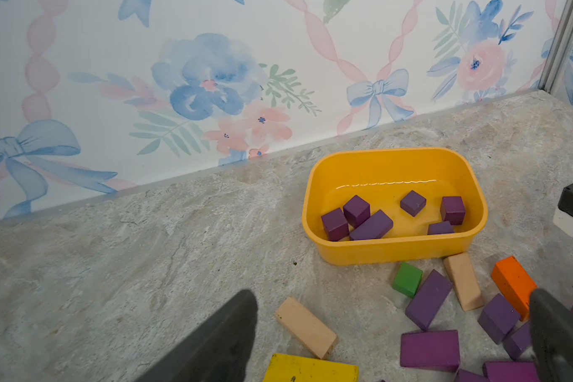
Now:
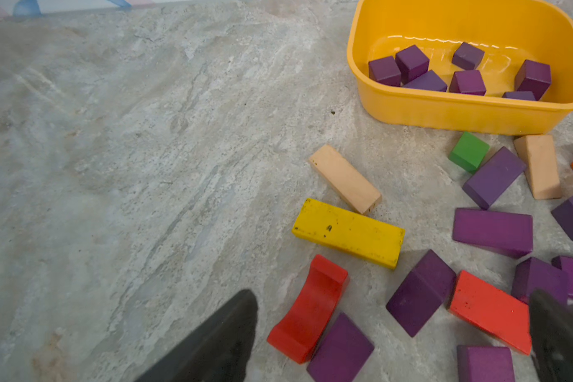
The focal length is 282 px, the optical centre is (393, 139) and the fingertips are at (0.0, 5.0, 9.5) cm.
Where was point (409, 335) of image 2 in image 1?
out of view
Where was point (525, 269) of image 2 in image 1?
out of view
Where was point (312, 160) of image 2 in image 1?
[277, 314]
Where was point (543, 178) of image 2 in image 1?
[467, 292]
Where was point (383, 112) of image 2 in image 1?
[335, 259]
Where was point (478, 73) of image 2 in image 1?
[407, 211]
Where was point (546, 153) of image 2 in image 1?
[466, 269]
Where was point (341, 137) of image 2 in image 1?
[302, 285]
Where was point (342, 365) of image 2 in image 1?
out of view
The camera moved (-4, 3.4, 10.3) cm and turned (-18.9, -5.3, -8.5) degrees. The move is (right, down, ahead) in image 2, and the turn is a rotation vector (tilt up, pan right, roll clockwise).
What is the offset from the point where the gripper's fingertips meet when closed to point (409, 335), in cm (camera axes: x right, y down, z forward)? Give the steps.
Match in image 1: out of view, so can't triangulate
Depth ≈ 20.9 cm
Right of the camera ≈ 1.2 cm
Down from the camera ≈ 13.6 cm
Offset = (right, down, depth) - fingertips = (1.2, 13.6, 20.9) - (0.0, 5.0, 9.5) = (1.2, 8.6, 11.4) cm
Between the fingers? no
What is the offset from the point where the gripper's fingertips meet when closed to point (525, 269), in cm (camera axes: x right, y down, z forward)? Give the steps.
Match in image 1: out of view, so can't triangulate
Depth ≈ 21.7 cm
Right of the camera ≈ 10.2 cm
Down from the camera ≈ 9.4 cm
Offset = (right, down, depth) - fingertips = (10.2, 9.4, 21.7) - (0.0, 5.0, 9.5) = (10.2, 4.4, 12.2) cm
Between the fingers? no
